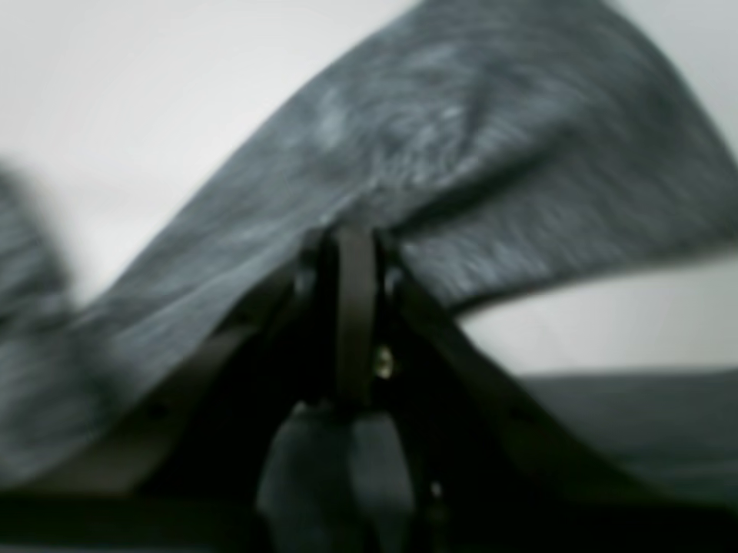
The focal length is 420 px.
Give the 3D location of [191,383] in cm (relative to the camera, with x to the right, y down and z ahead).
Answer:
(-2.8, 1.7, 6.3)

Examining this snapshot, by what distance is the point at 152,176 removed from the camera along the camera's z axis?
0.426 feet

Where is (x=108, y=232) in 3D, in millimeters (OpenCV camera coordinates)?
(-84, -14, 129)

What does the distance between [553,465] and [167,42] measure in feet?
0.53

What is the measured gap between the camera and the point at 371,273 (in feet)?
0.32

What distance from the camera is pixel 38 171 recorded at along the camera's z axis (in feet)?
0.46

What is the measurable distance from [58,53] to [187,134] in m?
0.07

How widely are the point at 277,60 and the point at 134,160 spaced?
0.186 feet

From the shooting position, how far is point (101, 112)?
0.454ft

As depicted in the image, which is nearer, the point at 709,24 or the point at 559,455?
the point at 559,455

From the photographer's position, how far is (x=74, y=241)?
131mm

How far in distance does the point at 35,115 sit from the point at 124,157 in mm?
47

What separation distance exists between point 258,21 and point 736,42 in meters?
0.13

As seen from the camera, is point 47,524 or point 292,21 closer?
point 47,524

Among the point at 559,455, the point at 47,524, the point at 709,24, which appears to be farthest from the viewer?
the point at 709,24

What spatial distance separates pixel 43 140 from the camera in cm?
14.1

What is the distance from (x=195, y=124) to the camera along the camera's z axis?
0.13 meters

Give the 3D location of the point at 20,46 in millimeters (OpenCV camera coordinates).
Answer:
(-137, -91, 153)

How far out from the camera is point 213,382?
0.208ft

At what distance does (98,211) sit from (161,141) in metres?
0.03

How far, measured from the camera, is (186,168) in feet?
0.42

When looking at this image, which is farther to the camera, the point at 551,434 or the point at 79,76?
the point at 79,76

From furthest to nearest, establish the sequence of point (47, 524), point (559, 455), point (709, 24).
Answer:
point (709, 24) > point (559, 455) > point (47, 524)
